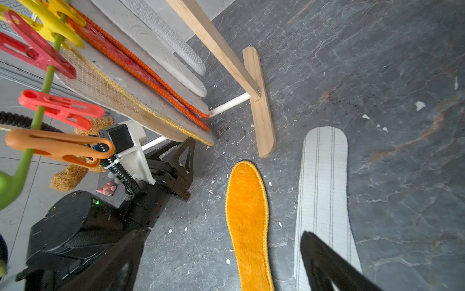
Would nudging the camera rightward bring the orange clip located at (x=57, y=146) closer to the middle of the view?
no

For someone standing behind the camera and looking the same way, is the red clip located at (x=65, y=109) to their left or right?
left

